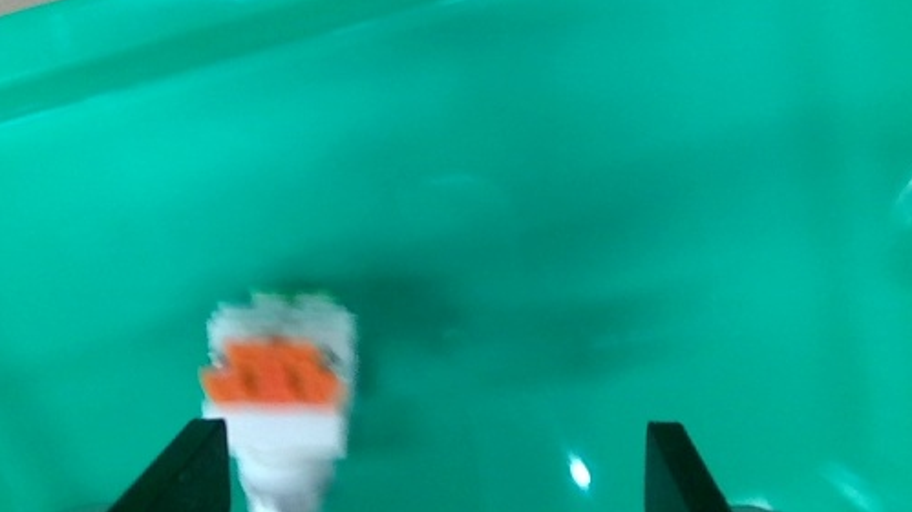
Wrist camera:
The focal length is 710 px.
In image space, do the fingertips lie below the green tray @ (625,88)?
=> Yes.
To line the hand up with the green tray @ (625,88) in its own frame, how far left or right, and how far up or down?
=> To line the gripper up with the green tray @ (625,88) in its own frame, it should move 51 mm to the right and 81 mm up.
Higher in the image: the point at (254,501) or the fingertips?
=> In the image, the fingertips appear higher than the point at (254,501).
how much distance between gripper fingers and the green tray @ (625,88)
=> The green tray @ (625,88) is located 106 mm from the end effector's fingertips.
